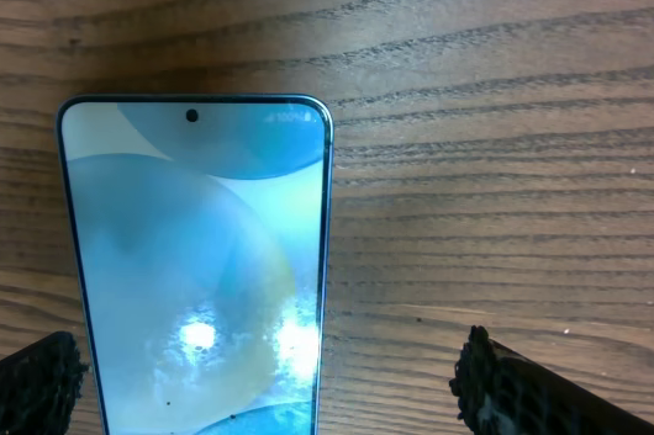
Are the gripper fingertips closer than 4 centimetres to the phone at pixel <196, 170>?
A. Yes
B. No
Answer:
B. No
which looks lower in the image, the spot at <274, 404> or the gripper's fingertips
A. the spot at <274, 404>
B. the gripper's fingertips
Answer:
A. the spot at <274, 404>
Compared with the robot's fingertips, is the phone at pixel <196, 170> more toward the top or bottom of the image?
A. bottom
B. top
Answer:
B. top
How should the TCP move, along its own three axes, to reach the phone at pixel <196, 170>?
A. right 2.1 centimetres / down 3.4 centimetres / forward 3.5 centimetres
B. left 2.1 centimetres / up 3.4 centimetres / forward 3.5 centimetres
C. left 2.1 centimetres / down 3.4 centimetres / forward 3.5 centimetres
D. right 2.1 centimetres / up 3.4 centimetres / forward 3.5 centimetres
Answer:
B. left 2.1 centimetres / up 3.4 centimetres / forward 3.5 centimetres
